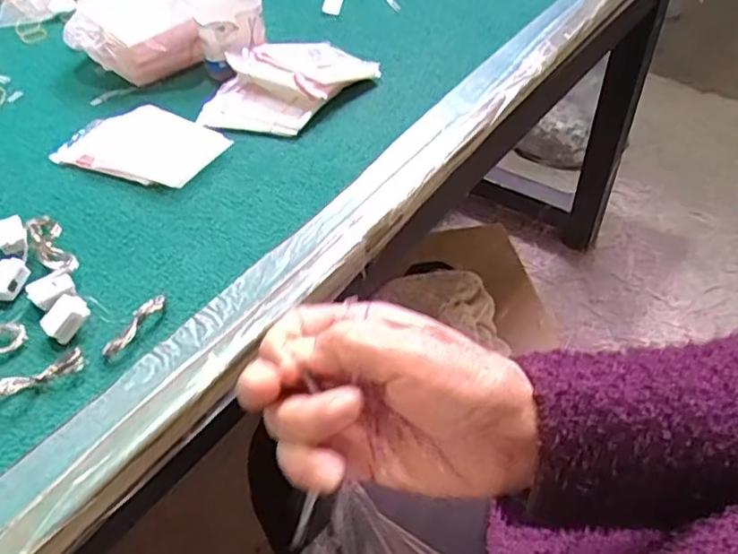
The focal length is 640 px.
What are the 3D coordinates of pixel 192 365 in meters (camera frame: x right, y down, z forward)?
(-0.111, 0.055, 0.398)

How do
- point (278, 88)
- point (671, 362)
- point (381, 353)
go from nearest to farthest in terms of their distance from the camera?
point (381, 353), point (671, 362), point (278, 88)

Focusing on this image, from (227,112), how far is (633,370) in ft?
1.448

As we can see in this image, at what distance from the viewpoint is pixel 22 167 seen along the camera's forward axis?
0.543 metres

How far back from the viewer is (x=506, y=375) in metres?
0.256

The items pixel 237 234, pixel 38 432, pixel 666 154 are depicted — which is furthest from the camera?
pixel 666 154

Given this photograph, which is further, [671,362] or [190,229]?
[190,229]

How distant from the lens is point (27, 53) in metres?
0.682

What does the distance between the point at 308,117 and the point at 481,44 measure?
0.760 feet

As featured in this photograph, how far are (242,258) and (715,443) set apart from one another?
31.8cm

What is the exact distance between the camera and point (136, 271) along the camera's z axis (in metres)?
0.455

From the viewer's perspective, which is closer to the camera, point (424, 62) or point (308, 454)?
point (308, 454)

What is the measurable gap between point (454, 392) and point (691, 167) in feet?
4.779

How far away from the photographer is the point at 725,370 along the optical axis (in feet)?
0.930

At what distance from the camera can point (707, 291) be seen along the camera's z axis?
119.7 cm

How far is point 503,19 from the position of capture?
0.748 meters

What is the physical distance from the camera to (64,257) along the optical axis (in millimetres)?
440

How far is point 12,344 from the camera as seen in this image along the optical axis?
1.333 feet

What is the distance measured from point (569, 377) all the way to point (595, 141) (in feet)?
3.201

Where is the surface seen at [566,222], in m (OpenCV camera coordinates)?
(0.395, -0.108, 1.269)

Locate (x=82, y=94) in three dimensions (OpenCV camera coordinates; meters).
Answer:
(-0.281, -0.179, 0.623)

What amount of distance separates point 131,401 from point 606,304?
100.0cm

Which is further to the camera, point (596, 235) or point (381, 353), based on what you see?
point (596, 235)
